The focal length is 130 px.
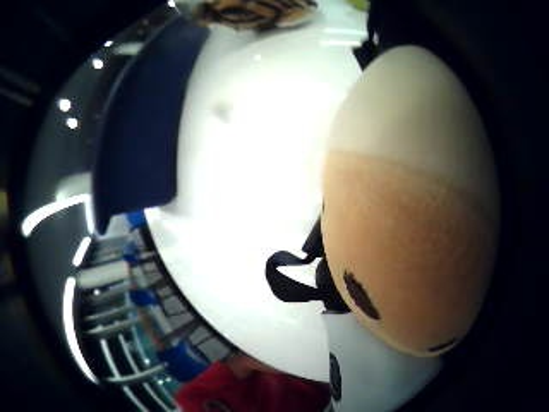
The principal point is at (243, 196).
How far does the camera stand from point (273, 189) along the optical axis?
0.08m

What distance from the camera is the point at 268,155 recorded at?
8.3 centimetres

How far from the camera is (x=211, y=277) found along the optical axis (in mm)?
136

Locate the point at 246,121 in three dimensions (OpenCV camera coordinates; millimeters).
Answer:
(2, -57, 90)

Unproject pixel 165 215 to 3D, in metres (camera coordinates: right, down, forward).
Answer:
(-0.125, 0.029, 0.191)

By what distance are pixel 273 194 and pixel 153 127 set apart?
13.7cm

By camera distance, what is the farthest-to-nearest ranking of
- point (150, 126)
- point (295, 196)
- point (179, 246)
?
point (179, 246) → point (150, 126) → point (295, 196)

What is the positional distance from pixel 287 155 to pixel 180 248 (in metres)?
0.18

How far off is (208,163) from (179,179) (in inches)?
2.25

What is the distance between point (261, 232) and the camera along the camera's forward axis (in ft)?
0.30

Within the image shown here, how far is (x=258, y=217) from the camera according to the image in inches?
3.58

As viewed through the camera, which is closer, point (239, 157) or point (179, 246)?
point (239, 157)

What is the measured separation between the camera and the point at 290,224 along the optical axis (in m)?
0.08

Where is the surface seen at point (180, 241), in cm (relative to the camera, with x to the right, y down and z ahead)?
(-8.8, 6.1, 16.9)

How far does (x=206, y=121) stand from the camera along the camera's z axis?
115 mm

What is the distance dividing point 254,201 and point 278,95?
0.07 metres

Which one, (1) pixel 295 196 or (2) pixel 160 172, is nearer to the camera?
(1) pixel 295 196

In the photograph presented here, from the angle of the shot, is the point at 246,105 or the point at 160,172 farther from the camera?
the point at 160,172

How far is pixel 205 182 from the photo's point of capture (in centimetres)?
12.2

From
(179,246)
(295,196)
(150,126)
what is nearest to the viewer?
(295,196)

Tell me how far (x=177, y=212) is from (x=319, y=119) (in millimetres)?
176

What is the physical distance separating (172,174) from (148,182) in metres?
0.03

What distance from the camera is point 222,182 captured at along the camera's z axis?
109 millimetres
